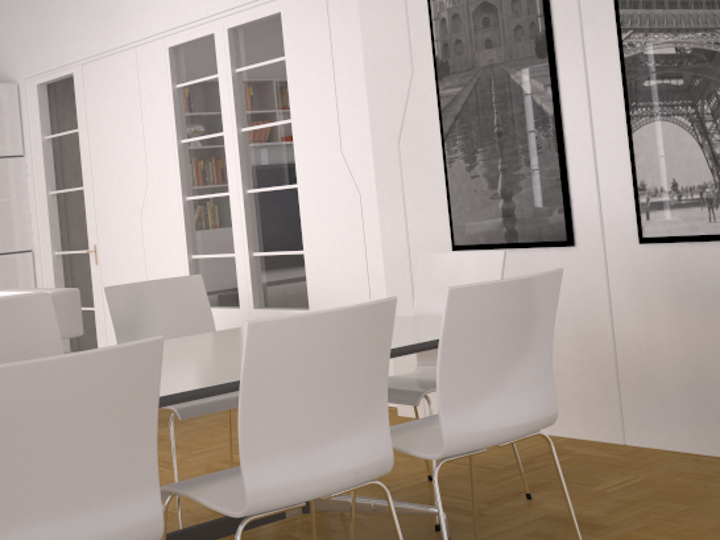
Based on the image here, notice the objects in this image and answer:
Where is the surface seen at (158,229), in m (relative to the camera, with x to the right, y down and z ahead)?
(-1.46, -0.30, 8.48)

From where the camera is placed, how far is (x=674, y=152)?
4837 millimetres

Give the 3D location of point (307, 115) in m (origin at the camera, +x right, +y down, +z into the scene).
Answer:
(-0.31, -0.93, 6.98)

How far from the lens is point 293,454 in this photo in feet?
9.60

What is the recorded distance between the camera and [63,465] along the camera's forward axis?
8.27 ft

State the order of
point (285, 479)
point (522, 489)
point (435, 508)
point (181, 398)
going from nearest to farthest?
point (285, 479), point (181, 398), point (435, 508), point (522, 489)

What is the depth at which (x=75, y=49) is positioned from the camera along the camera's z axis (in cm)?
920

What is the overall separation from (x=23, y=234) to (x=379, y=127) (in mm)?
4929

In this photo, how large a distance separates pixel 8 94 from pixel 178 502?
654 cm

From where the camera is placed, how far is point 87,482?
101 inches

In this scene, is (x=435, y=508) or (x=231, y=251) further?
(x=231, y=251)

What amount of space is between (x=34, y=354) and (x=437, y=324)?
1.58 metres

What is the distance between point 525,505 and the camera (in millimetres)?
4446

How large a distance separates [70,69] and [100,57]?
0.55m

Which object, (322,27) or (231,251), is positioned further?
(231,251)

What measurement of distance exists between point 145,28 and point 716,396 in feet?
16.8

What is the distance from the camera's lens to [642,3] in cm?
486

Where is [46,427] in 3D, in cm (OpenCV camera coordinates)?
(-66, 33, 247)

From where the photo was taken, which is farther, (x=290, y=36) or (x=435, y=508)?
(x=290, y=36)

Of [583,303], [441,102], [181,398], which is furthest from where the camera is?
[441,102]

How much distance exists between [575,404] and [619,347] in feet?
1.27

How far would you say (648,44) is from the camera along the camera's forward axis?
192 inches

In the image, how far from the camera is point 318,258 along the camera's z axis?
7.06m
